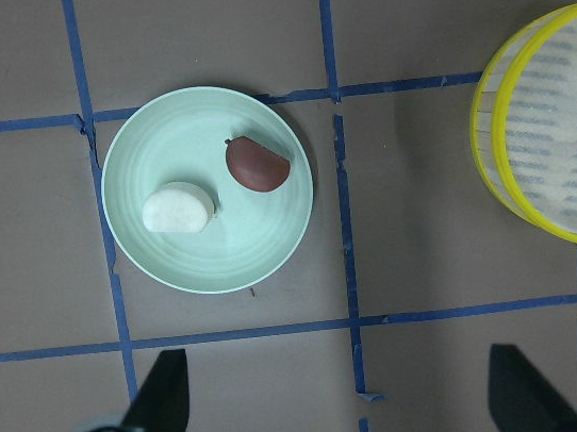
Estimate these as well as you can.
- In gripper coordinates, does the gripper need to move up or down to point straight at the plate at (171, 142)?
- up
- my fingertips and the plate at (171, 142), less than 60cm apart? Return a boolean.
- true
